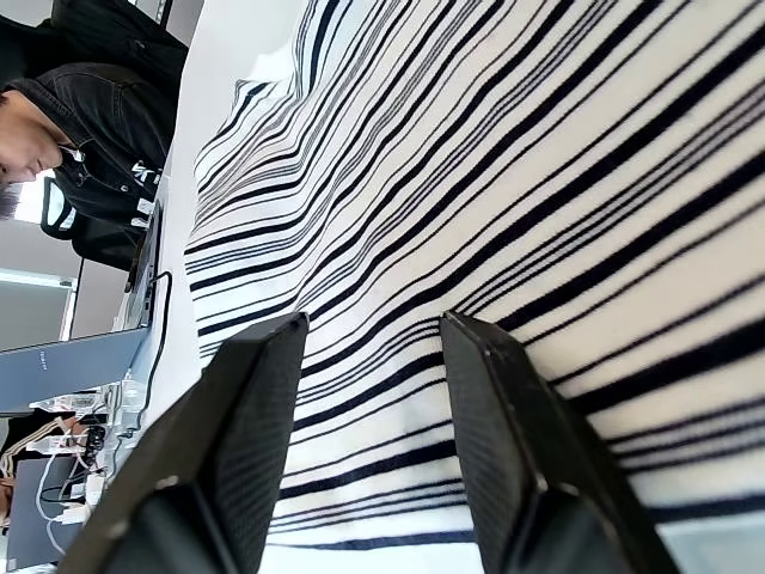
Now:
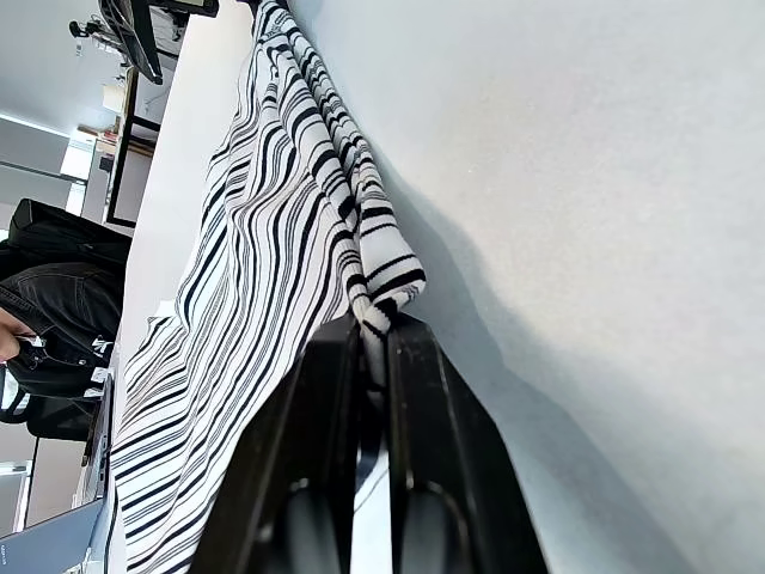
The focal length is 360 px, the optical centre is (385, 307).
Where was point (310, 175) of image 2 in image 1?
out of view
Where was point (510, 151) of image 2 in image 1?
out of view
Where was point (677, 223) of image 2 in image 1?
out of view
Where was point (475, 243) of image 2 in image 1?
out of view
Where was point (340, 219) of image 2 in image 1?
out of view
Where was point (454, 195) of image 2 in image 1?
out of view
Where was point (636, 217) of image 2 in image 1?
out of view
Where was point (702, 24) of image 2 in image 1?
out of view
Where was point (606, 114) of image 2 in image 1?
out of view
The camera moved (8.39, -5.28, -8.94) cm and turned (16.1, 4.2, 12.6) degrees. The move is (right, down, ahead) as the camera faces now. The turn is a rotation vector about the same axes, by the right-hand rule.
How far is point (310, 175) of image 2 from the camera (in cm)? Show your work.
Same point in image 1: out of view, so can't triangulate
Depth ≈ 15.1 cm
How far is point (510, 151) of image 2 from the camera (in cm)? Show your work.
Same point in image 1: out of view, so can't triangulate
Depth ≈ 9.4 cm
